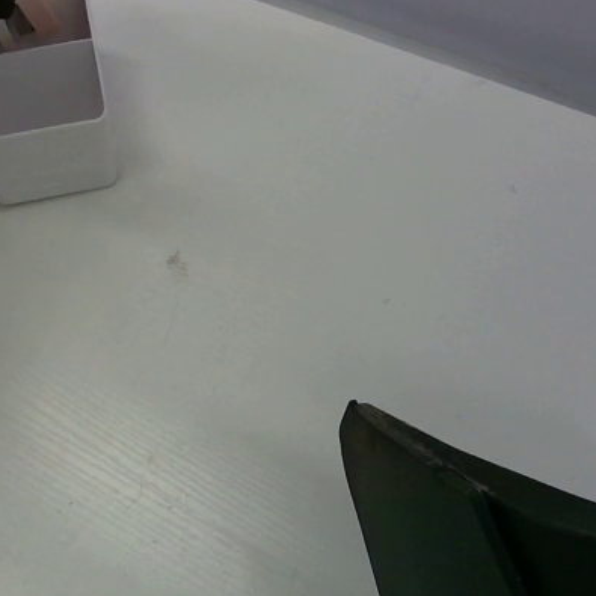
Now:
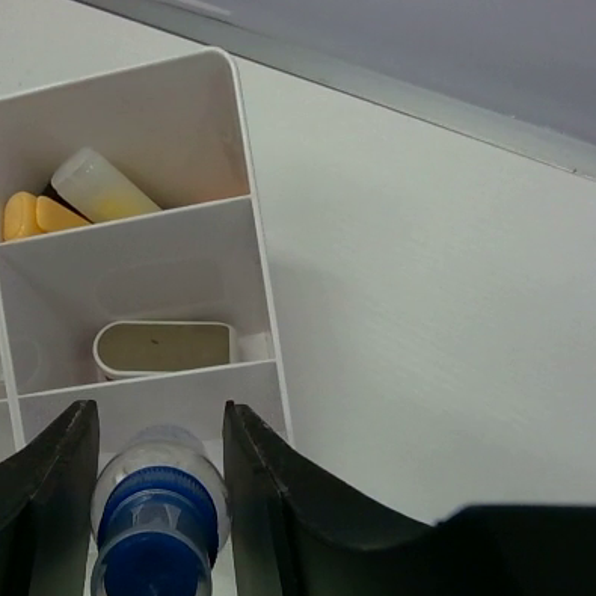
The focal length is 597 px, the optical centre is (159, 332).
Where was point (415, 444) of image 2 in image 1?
[182, 137]
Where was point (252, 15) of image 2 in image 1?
out of view
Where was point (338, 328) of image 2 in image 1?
[140, 86]
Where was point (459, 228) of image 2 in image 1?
[210, 34]
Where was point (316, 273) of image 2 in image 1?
[127, 60]
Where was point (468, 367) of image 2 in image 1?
[211, 100]
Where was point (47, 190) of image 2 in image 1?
out of view
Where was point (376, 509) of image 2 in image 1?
on the gripper
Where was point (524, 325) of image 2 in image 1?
[241, 79]
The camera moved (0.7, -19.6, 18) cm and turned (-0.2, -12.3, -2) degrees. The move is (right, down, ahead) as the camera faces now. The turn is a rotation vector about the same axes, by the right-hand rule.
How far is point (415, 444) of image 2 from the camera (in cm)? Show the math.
Same point in image 1: (182, 137)
Lens distortion: small
With the camera's turn undone = (182, 137) rotated by (0.2, 12.3, 2) degrees = (321, 131)
Shift in y = 131 − 444 = -313 px
Pixels from centre = 131 − 332 = -201 px
Depth = (focal length × move down − pixels from centre × move ahead) ÷ shift = (597 × (-19.6) − (-201) × 18) ÷ (-313) = (-11701.2 − (-3618)) ÷ (-313) = -8083.2 ÷ (-313) = 25.8 cm
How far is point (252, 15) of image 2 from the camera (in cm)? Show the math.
Same point in image 1: out of view, so can't triangulate
Depth ≈ 39.3 cm
